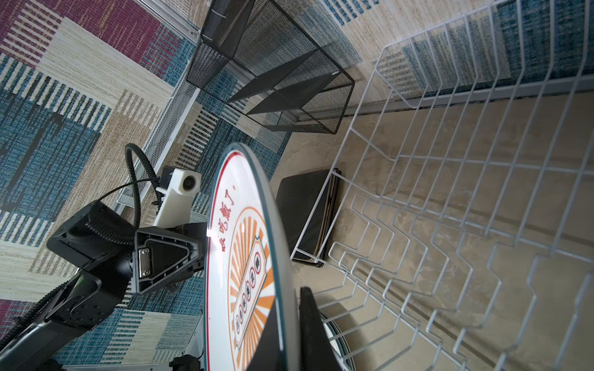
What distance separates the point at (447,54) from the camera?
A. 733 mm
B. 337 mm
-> B.
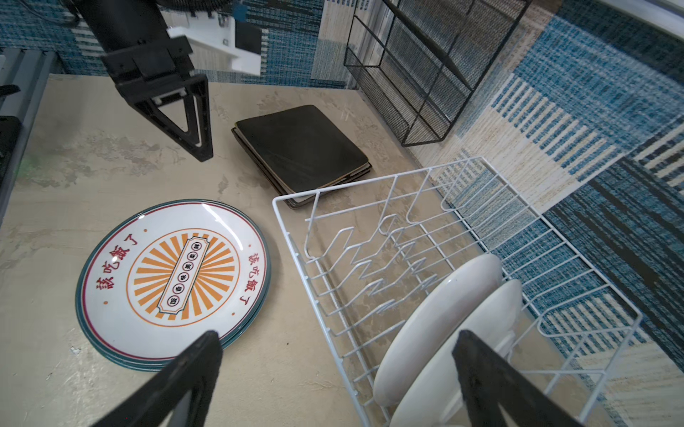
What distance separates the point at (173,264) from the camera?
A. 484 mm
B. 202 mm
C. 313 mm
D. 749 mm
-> C.
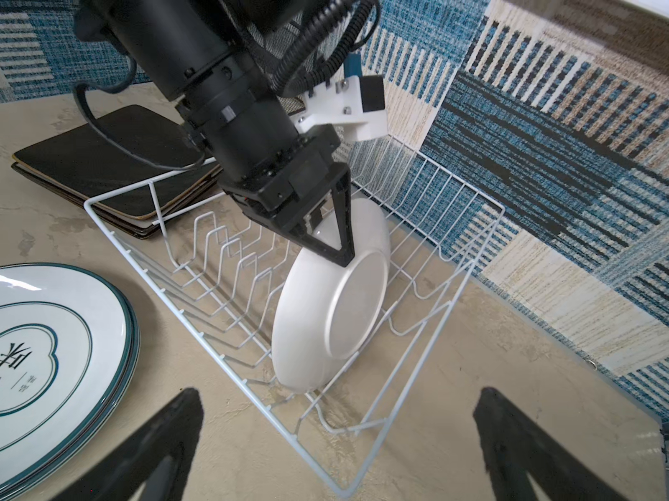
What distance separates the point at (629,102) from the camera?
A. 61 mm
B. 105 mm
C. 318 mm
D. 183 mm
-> C.
